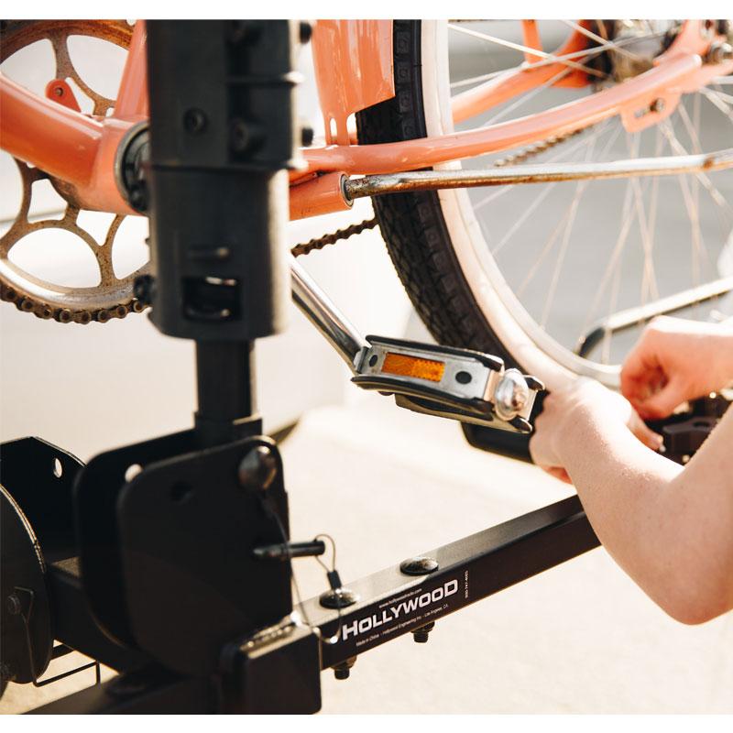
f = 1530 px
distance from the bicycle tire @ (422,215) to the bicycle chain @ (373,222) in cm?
5.8cm

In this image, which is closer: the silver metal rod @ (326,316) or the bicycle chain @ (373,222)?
the silver metal rod

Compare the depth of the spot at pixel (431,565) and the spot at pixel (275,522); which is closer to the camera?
the spot at pixel (275,522)

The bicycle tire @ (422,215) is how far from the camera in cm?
103.4cm

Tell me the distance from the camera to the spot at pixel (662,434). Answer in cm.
101.1cm

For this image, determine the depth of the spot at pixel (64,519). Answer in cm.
90.1cm

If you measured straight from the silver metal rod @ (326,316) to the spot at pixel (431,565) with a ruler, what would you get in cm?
16.0cm

